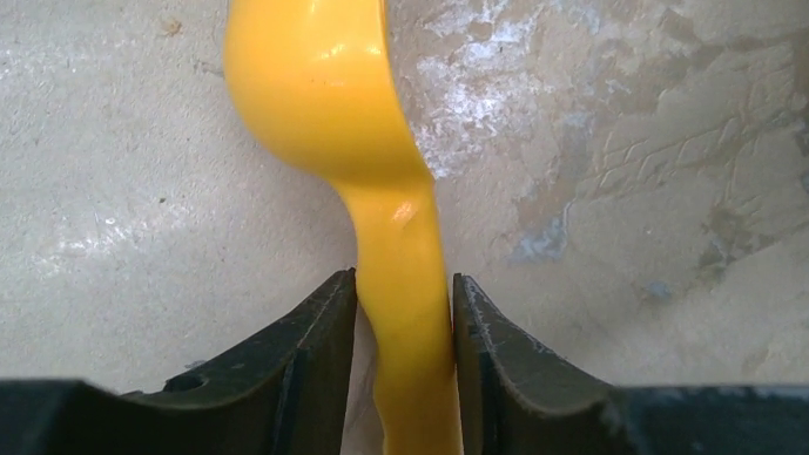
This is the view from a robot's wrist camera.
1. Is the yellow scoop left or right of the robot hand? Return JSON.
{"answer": "left"}
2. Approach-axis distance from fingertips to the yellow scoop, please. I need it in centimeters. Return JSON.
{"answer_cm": 0.9}
